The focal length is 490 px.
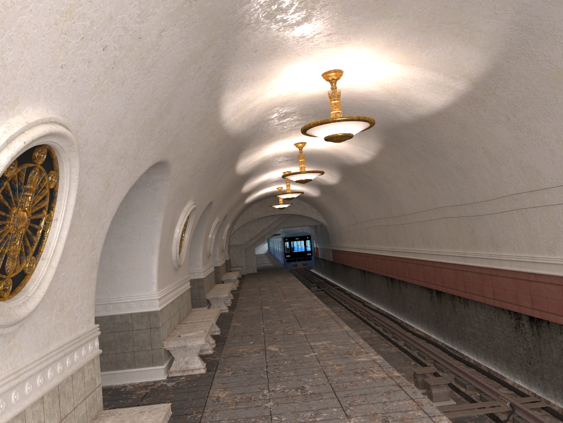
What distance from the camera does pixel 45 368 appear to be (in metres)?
3.24

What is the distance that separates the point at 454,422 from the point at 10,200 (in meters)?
7.00

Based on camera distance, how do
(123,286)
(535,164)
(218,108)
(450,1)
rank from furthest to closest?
(123,286)
(535,164)
(218,108)
(450,1)

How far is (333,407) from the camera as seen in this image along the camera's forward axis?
17.0 feet

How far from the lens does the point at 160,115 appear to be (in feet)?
14.8

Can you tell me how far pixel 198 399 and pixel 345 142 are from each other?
6.91 metres

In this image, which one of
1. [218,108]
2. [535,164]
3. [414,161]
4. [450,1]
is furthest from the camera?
[414,161]

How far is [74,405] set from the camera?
3.67m

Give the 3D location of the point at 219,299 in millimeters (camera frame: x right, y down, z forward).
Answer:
(-1662, 2371, 13098)

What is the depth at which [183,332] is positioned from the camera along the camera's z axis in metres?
7.64

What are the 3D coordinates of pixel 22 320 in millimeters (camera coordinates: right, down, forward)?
(-1464, 615, 2760)

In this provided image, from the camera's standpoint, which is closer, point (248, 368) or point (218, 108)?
point (218, 108)

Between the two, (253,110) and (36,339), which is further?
(253,110)

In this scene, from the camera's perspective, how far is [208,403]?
5679 millimetres

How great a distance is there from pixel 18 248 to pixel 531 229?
6.82 m

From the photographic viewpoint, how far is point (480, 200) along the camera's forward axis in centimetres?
844

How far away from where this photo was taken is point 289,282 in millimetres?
20007

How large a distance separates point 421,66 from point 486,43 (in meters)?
1.10

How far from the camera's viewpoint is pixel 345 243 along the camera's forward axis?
2239 cm

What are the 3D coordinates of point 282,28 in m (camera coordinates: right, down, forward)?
(0.01, -1.78, 4.77)

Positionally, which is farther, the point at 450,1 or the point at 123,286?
the point at 123,286

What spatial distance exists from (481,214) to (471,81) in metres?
3.25

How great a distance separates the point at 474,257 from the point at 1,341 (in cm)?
834
